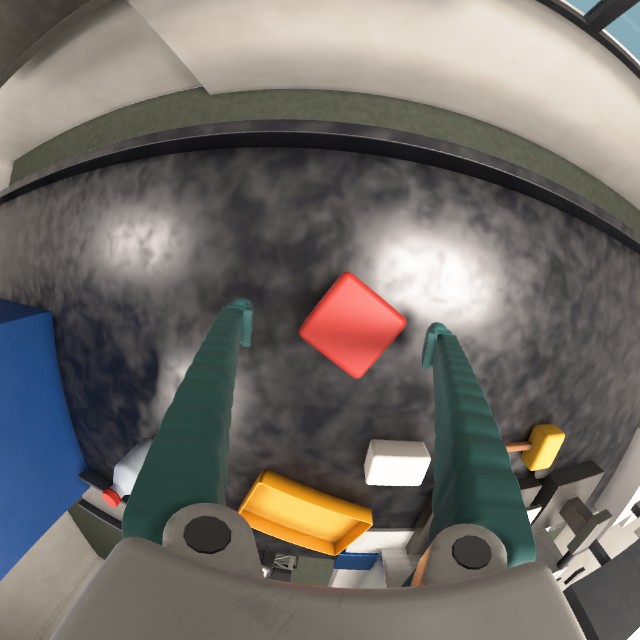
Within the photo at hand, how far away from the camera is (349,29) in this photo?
23.96 inches

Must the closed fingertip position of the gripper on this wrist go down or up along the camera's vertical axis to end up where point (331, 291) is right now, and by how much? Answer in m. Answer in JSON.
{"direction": "up", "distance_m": 0.042}

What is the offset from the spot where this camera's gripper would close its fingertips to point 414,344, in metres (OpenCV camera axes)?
(0.109, 0.022, 0.061)

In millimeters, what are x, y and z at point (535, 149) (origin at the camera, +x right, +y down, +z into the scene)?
(1246, -985, 1026)

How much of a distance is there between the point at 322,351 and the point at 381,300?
0.278 feet

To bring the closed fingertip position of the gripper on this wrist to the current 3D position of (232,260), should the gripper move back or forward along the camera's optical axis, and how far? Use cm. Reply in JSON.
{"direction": "forward", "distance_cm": 5.6}

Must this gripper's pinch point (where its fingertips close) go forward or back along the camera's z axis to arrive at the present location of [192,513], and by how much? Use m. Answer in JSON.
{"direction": "back", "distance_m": 0.260}

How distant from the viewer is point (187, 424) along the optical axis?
78 millimetres

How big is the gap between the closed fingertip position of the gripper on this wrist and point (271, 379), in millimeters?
144

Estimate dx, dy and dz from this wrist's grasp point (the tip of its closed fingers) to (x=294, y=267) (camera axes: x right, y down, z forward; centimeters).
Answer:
(-5.4, -8.0, 5.2)

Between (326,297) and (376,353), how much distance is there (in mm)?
82

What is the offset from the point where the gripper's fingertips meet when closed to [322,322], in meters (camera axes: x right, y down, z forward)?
(-0.018, -0.009, -0.008)

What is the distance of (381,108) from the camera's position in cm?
107.4

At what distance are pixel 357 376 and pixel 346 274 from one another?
0.114 meters

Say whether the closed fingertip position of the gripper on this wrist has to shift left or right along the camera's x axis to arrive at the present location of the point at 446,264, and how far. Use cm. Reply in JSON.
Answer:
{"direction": "right", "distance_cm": 15.0}

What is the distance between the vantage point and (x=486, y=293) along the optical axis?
342mm

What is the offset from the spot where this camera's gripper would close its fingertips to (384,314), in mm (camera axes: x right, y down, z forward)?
(48, -18, -14)

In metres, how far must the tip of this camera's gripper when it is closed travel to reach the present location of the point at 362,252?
0.113

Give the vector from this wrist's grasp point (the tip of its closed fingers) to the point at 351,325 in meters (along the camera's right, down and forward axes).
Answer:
(0.013, -0.006, -0.009)

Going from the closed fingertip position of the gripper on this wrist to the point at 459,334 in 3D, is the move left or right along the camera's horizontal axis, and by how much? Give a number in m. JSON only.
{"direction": "right", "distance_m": 0.177}
